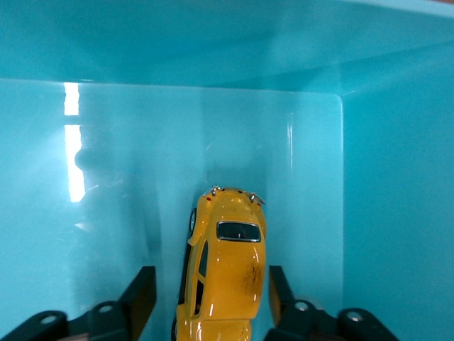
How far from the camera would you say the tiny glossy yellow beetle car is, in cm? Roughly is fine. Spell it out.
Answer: Fourteen centimetres
